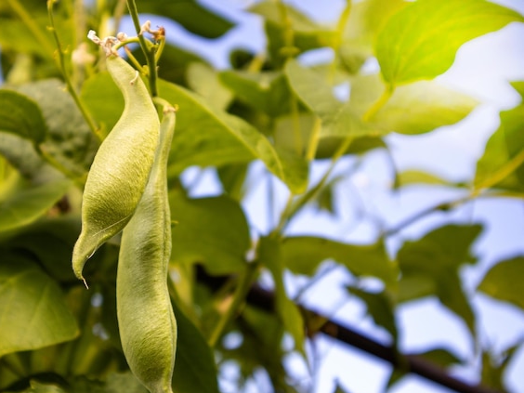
Tell which is farther away: the broad green leaf at (218, 137) or the green seed pod at (118, 166).
(A) the green seed pod (B) the broad green leaf
B
Do you know how wide the green seed pod at (118, 166) is?
(A) 2.2 cm (B) 1.1 cm (C) 0.3 cm (D) 0.5 cm
A
Checking: how far is the green seed pod at (118, 166) from the broad green leaf at (218, 137)?
(A) 21.3 cm (B) 12.9 cm (C) 4.7 cm (D) 7.8 cm
B
Work out how long the green seed pod at (118, 166) is.
(A) 8.0 cm (B) 3.7 cm (C) 17.4 cm (D) 1.7 cm
A
